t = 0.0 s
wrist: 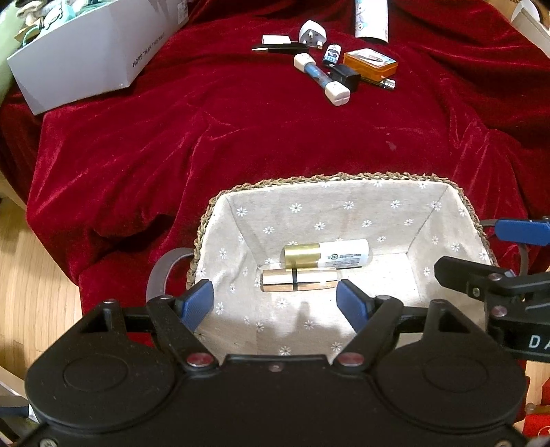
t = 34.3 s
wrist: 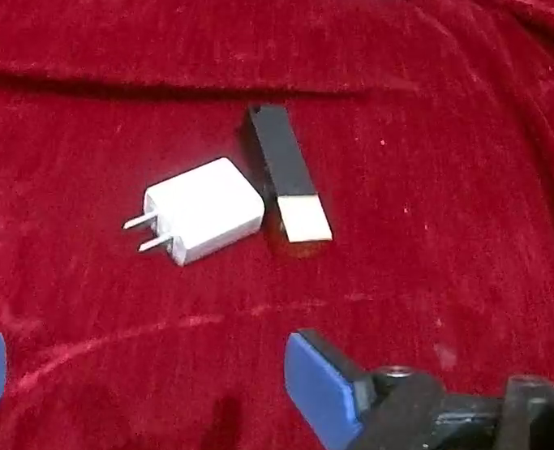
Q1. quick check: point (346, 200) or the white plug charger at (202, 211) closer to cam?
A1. the white plug charger at (202, 211)

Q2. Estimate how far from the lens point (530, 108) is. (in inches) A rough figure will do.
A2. about 14 inches

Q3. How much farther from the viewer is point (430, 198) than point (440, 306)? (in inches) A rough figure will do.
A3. about 2 inches

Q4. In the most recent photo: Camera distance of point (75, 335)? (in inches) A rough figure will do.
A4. about 8 inches

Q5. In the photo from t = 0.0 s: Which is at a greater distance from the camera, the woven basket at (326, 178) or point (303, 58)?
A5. point (303, 58)

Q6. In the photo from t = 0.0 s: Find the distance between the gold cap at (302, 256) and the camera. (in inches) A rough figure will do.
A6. about 9 inches

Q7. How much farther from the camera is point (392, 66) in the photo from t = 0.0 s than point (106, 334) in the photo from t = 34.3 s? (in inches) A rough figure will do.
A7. 3 inches

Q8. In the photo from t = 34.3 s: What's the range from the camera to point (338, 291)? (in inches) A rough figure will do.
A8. about 10 inches

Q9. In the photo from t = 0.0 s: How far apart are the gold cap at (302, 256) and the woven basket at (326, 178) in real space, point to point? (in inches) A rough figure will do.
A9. about 3 inches

